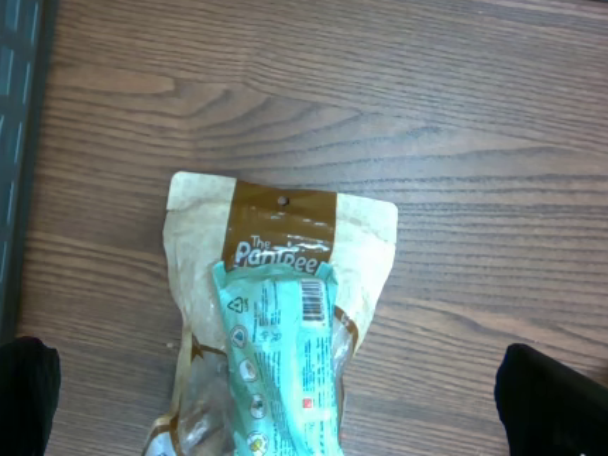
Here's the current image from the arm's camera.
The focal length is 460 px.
Prompt: Direction to move the barcode so it's aligned with the gripper (right/left, image frame)?
Response: left

Prompt: Relative to the teal packet at (275, 298), where is the barcode at (313, 285) along the camera's left/right, up/down and forward/back axes? Give it in centimetres.
Response: right 2.3 cm, then up 0.6 cm, then forward 0.9 cm

